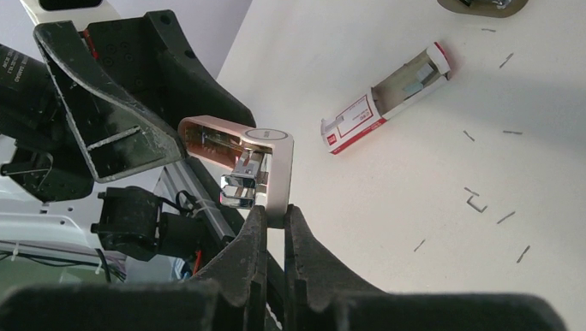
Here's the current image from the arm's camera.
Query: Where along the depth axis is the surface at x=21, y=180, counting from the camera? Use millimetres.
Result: That's 337mm.
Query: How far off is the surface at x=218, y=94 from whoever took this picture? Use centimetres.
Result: 22.5cm, roughly.
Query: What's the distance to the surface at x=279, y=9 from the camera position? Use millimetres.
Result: Looks like 600mm.
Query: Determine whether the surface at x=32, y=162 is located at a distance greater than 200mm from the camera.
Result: Yes
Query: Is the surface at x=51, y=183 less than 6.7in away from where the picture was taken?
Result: No
